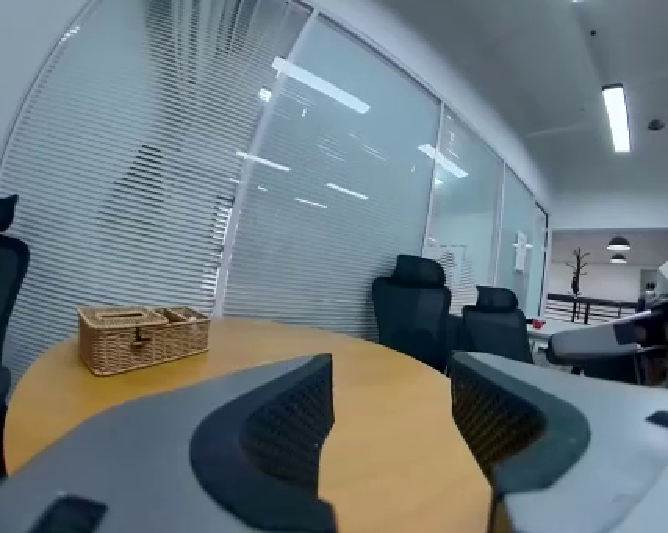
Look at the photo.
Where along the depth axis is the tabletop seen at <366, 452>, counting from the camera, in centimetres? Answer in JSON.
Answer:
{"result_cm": 34.4}
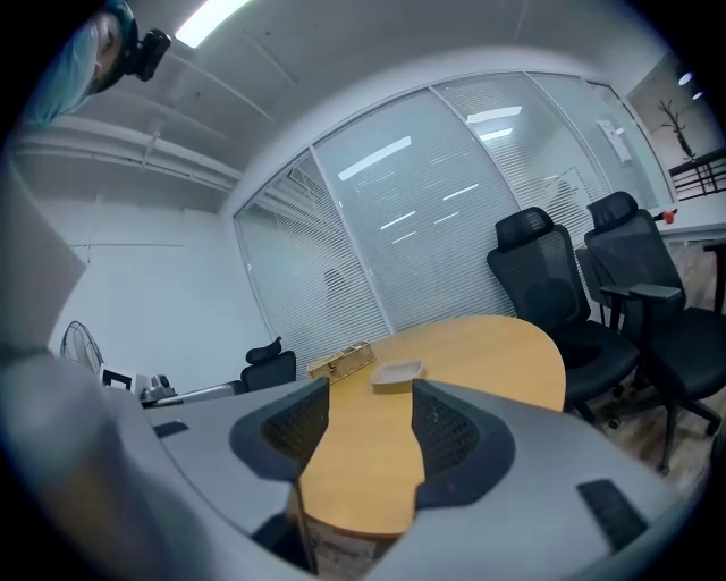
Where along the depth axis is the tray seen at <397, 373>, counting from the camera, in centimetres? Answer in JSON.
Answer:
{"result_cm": 52.5}
